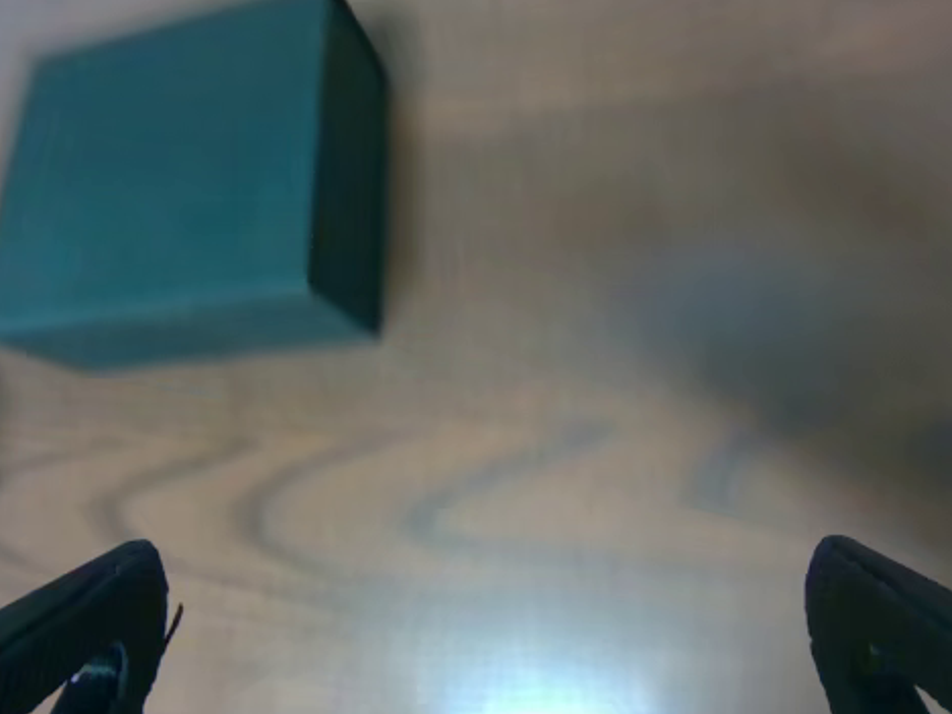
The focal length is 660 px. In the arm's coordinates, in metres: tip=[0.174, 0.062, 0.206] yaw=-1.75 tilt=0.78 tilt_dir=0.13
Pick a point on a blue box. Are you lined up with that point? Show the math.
Blue box: at (190, 224)
Spot straight below the gripper: (618, 573)
Offset right in the image ≈ -0.186 m
Offset up in the image ≈ 0.159 m
Image right, in the arm's axes = (cos(yaw), sin(yaw)) = (cos(-1.75), sin(-1.75)) = (-0.178, -0.984)
Image up, in the arm's axes = (-sin(yaw), cos(yaw)) = (0.984, -0.178)
Move = offset right × image right + offset up × image up = -0.186 × (-0.178, -0.984) + 0.159 × (0.984, -0.178) = (0.190, 0.155) m
New position = tip + move = (0.174, 0.062) + (0.190, 0.155) = (0.364, 0.217) m
Length of the move = √(0.190² + 0.155²) = 0.245 m
Lined up (within 0.02 m)? 0.245 ≥ 0.02, so no
